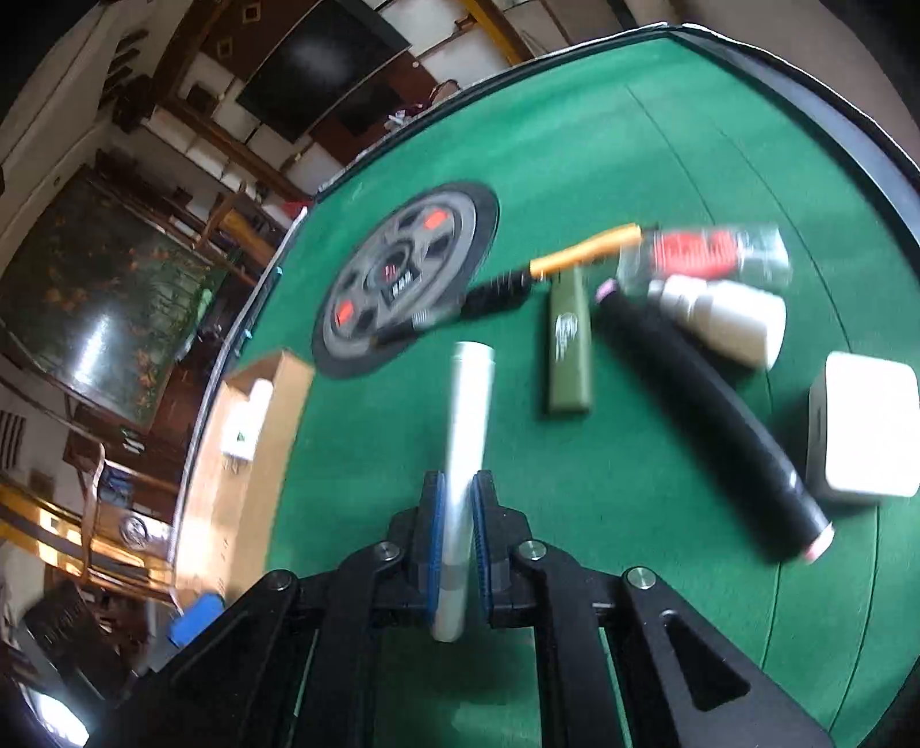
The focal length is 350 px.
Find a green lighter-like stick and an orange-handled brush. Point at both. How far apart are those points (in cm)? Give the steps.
Green lighter-like stick: pixel (568, 345), depth ~ 15.3 cm
Orange-handled brush: pixel (581, 254), depth ~ 17.6 cm
Offset across the image ~ 5.7 cm
Depth offset = 17.6 - 15.3 = 2.3 cm
Distance = sqrt(offset across the image**2 + depth offset**2) = sqrt(5.7**2 + 2.3**2) = 6.1 cm
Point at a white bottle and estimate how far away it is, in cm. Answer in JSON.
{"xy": [725, 320], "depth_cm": 10.2}
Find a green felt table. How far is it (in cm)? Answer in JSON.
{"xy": [576, 144], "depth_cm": 23.9}
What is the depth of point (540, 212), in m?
0.226
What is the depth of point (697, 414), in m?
0.118
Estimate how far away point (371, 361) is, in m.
0.265
